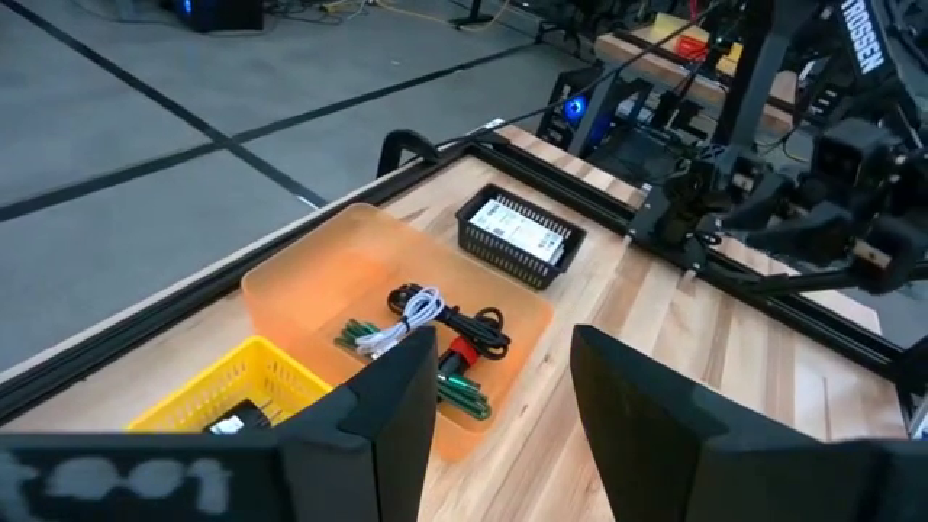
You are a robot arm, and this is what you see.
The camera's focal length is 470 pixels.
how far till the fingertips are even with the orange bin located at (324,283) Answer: 385 mm.
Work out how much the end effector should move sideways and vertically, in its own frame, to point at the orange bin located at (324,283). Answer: Left 170 mm, down 140 mm.
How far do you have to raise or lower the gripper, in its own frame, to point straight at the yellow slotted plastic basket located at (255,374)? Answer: Down 163 mm.
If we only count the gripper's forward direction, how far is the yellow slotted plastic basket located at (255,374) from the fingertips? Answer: 239 mm.
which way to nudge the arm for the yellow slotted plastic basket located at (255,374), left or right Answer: Left.
